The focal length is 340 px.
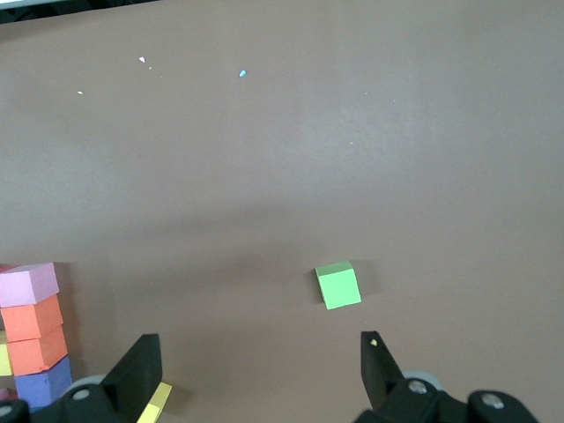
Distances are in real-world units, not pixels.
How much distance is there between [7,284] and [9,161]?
8.63 inches

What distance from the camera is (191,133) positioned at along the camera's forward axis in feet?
1.961

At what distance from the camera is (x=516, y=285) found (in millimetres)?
614

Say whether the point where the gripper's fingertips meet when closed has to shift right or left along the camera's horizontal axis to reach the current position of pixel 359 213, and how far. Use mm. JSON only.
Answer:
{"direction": "right", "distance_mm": 146}

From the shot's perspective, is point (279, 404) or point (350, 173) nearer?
point (350, 173)

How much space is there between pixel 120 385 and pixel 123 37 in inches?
24.78

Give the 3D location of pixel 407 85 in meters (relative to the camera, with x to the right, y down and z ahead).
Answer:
(0.211, -0.217, 0.578)

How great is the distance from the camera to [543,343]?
625mm

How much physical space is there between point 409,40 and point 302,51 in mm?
180

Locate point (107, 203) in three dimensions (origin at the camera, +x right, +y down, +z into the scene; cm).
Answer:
(-32.0, -1.8, 61.7)

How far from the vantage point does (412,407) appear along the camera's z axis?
0.095 metres

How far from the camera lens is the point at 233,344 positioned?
64.3 centimetres

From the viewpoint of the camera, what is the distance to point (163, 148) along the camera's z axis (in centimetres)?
60.2

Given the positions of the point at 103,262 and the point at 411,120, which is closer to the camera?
the point at 411,120

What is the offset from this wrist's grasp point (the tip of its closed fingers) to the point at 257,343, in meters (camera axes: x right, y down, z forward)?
(-0.039, 0.186, 0.477)

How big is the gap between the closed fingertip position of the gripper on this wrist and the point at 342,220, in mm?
462

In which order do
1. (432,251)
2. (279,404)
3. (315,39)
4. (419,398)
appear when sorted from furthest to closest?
1. (279,404)
2. (432,251)
3. (315,39)
4. (419,398)

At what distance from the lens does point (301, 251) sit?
24.32 inches

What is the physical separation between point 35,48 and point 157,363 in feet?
2.221

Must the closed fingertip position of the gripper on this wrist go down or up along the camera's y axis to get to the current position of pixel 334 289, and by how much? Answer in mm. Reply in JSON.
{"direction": "down", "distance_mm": 68}

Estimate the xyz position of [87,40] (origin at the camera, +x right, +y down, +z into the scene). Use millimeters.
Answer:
(-339, -297, 583)

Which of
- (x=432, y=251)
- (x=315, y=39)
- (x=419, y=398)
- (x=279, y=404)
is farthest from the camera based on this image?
(x=279, y=404)

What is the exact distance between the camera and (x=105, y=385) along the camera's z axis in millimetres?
113

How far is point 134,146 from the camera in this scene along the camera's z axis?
0.603 metres

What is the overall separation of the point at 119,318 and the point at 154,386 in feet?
1.904

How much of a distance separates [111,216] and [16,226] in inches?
7.21
